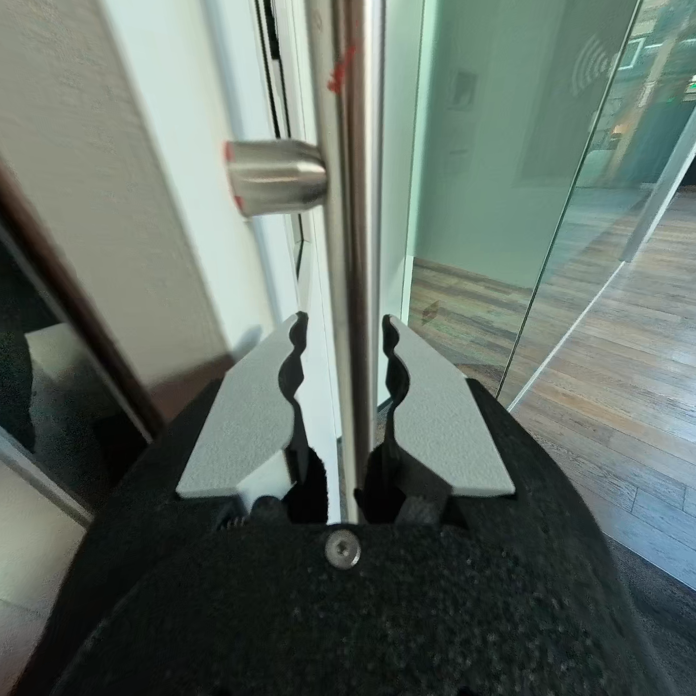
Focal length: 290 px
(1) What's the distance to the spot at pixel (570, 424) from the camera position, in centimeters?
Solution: Around 166.9cm.
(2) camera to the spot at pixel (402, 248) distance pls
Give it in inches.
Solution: It's about 51.7in away.
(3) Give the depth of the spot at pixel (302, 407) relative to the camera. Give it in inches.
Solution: It's about 9.6in away.
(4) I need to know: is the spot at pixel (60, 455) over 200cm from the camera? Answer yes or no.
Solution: no
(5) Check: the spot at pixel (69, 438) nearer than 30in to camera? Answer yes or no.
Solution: no
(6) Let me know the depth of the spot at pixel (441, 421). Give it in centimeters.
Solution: 7.9cm from the camera.
